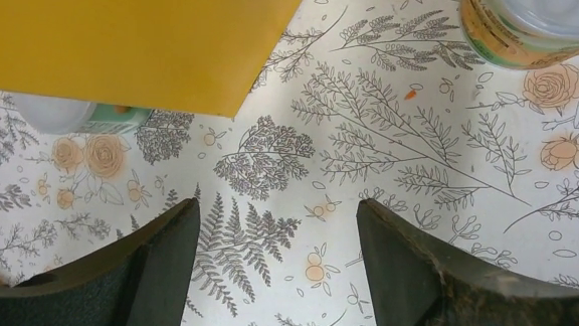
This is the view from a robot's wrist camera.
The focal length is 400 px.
Q: Would the white lid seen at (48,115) have to move rightward in the picture to reach its centre?
A: yes
Q: If a curtain were drawn across the photo starting from the right edge, would the white lid be hidden before the centre is?
A: no
